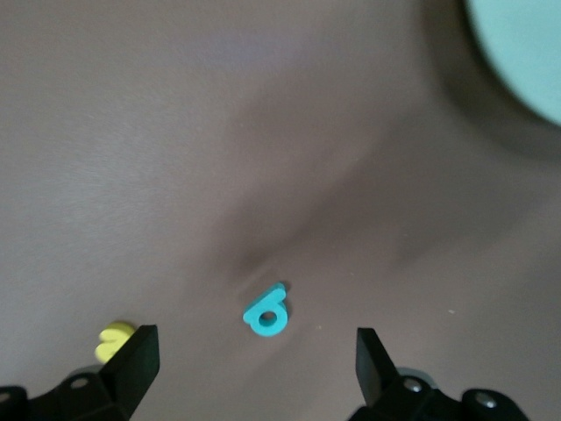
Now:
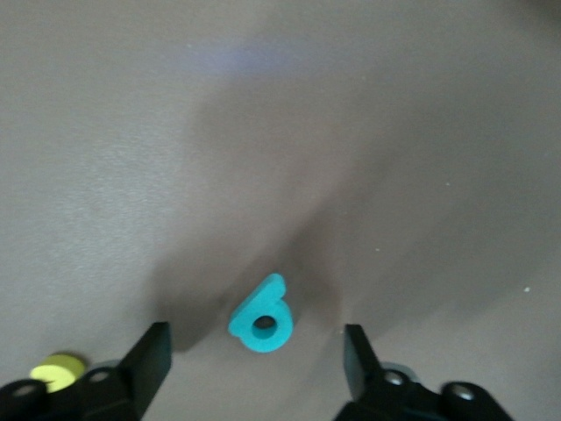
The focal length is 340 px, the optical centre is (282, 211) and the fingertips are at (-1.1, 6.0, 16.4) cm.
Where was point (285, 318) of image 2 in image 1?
[283, 314]
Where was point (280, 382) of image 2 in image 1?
[273, 358]
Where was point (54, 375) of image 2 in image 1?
[117, 337]
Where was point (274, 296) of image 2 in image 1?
[277, 299]
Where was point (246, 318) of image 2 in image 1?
[256, 311]
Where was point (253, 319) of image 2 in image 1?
[261, 313]
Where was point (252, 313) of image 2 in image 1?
[260, 308]
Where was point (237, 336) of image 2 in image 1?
[249, 323]
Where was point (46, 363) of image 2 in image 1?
[109, 328]
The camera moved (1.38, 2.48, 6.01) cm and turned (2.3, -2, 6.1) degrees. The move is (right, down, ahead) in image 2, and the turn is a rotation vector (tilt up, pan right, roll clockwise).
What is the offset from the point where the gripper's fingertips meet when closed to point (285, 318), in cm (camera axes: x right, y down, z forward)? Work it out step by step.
Match in image 1: (283, 314)
Lens distortion: small
With the camera's turn undone = (283, 314) rotated by (-2.3, 2, -6.1) degrees = (307, 328)
Disparity in x = 307 − 285 = 22 px
Pixels from centre = 307 − 282 = 25 px
Depth = (focal length × move right − pixels from centre × move ahead) ÷ disparity = (340 × 1.38 − 25 × 6.01) ÷ 22 = (469.2 − 150.25) ÷ 22 = 318.95 ÷ 22 = 14.5 cm
Right of the camera = (x − centre x) × depth ÷ focal length = (285 − 282) × 14.5 ÷ 340 = 0.1 cm
Down from the camera = (y − centre y) × depth ÷ focal length = (318 − 211) × 14.5 ÷ 340 = 4.6 cm
From the fingertips = (right, down, depth) − fingertips = (0.1, 4.6, 14.5) − (-1.1, 6.0, 16.4) = (1.2, -1.4, -1.9) cm
Is that point where the fingertips would close? maybe
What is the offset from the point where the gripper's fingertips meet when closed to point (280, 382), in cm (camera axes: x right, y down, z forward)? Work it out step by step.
Match in image 1: (273, 358)
Lens distortion: small
With the camera's turn undone = (273, 358) rotated by (-2.3, 2, -6.1) degrees = (301, 374)
Disparity in x = 301 − 280 = 21 px
Pixels from centre = 301 − 282 = 19 px
Depth = (focal length × move right − pixels from centre × move ahead) ÷ disparity = (340 × 1.38 − 19 × 6.01) ÷ 21 = (469.2 − 114.19) ÷ 21 = 355.01 ÷ 21 = 16.9 cm
Right of the camera = (x − centre x) × depth ÷ focal length = (280 − 282) × 16.9 ÷ 340 = -0.1 cm
Down from the camera = (y − centre y) × depth ÷ focal length = (382 − 211) × 16.9 ÷ 340 = 8.5 cm
From the fingertips = (right, down, depth) − fingertips = (-0.1, 8.5, 16.9) − (-1.1, 6.0, 16.4) = (1.0, 2.5, 0.5) cm
Is that point where the fingertips would close? no
